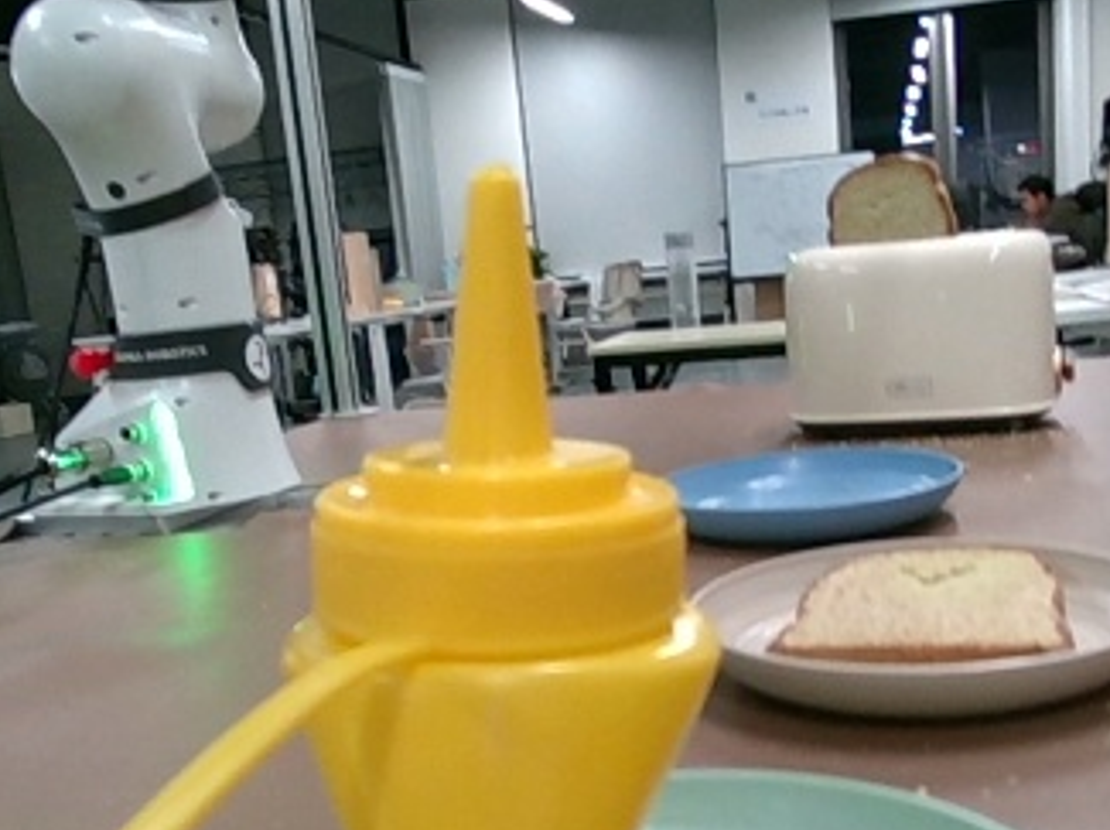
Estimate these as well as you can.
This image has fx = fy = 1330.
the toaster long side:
23 cm.
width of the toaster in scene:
15 cm.
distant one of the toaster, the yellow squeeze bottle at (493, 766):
The toaster.
